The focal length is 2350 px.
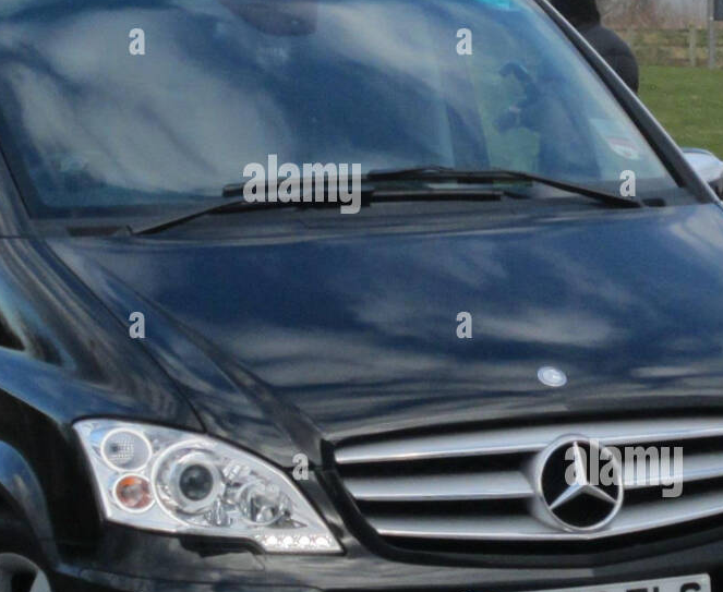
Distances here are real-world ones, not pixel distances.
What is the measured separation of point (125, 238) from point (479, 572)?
108 centimetres

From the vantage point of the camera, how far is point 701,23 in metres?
64.3

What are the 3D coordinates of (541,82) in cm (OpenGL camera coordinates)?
(44, 52, -572)

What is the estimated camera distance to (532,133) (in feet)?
18.2

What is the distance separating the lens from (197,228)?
4854mm

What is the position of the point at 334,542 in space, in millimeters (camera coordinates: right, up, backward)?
(-48, -436, -4177)

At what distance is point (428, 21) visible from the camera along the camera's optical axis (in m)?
5.73

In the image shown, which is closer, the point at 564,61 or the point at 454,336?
the point at 454,336

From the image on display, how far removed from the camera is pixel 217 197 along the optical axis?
498cm

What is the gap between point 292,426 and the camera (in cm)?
424

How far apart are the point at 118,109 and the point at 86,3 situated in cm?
40

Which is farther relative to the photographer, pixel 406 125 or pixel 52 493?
pixel 406 125

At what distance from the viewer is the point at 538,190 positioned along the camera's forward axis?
17.2ft

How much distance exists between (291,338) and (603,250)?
795mm

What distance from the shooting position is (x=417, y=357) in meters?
4.42

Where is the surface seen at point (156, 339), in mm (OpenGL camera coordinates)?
(-384, -82, -4409)

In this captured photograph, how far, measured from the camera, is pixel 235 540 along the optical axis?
13.7ft

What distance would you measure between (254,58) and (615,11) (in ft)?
196

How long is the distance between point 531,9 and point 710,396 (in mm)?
1810

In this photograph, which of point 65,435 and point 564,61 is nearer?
point 65,435

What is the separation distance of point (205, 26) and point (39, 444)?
1.36 meters
